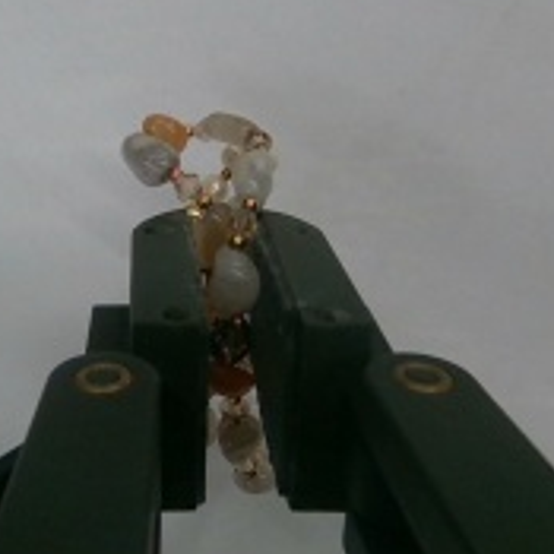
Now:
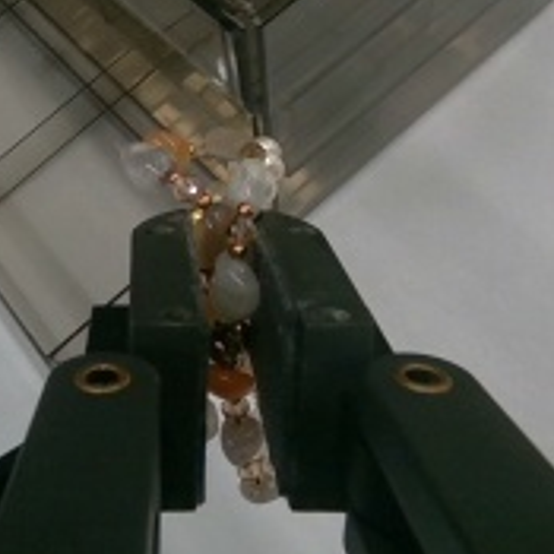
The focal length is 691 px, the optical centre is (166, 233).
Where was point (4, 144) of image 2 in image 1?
out of view
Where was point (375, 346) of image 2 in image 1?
on the gripper
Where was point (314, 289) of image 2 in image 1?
on the gripper
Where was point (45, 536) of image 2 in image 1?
on the gripper
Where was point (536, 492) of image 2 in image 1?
on the gripper
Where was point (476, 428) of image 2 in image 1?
on the gripper
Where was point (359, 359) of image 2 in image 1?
on the gripper
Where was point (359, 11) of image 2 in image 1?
out of view
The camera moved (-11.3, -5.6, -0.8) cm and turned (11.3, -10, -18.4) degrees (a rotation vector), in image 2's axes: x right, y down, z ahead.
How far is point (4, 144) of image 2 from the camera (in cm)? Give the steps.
Same point in image 1: out of view, so can't triangulate
Estimated depth ≈ 25.8 cm
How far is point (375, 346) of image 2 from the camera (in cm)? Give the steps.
Same point in image 1: it moves with the camera, so can't triangulate
Estimated depth ≈ 7.8 cm
